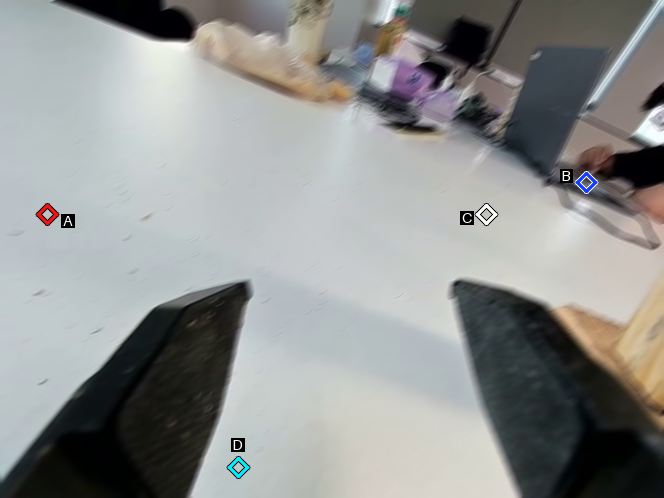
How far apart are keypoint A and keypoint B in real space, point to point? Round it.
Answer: 38 in
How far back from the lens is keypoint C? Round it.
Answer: 14 in
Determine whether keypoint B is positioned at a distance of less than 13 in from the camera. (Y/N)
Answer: N
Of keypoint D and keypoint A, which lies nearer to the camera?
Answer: keypoint D
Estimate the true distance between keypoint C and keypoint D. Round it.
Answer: 13 in
